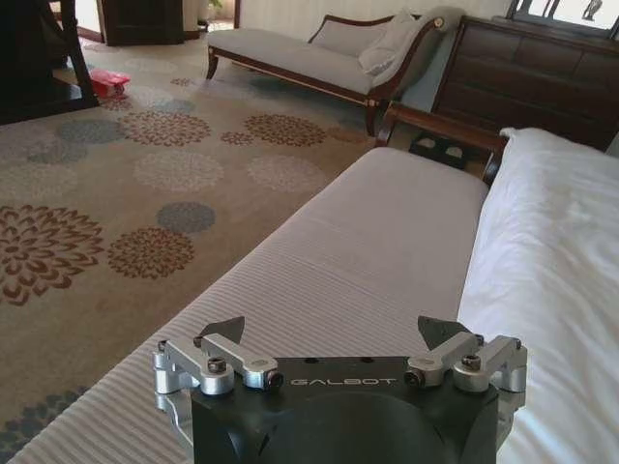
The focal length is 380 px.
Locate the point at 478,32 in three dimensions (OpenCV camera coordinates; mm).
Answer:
(1105, -1360, 2508)

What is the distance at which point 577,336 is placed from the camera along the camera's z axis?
532 mm

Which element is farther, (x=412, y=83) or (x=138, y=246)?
(x=412, y=83)

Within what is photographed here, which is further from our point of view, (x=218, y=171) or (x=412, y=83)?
(x=412, y=83)

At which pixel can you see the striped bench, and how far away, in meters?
(368, 250), 0.904 meters

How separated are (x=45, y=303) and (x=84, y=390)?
14.36 inches

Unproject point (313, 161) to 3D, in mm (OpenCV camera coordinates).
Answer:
(14, -464, 2349)

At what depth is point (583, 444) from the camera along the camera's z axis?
398 mm

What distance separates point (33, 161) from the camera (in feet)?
5.89

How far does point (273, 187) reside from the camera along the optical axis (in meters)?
2.01

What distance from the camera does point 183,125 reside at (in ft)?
8.04

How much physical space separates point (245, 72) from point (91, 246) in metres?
2.85

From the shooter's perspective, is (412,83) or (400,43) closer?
(400,43)

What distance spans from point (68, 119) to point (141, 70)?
1235mm

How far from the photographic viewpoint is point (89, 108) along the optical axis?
2.40 m

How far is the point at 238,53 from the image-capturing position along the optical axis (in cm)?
310.8

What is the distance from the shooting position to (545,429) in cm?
40.9

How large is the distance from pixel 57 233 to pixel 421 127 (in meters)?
1.45
